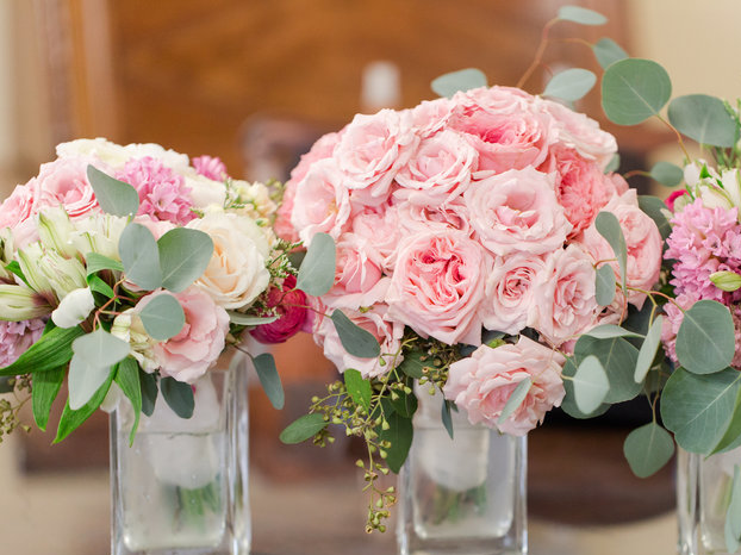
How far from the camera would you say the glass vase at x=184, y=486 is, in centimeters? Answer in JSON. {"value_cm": 116}
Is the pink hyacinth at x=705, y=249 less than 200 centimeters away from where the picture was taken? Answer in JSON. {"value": true}
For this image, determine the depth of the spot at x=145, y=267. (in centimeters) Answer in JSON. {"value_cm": 100}
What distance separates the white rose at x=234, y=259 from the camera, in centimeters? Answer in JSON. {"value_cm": 106}
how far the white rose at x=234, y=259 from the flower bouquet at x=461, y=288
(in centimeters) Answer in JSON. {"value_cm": 16}
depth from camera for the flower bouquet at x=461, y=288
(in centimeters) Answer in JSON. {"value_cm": 104}
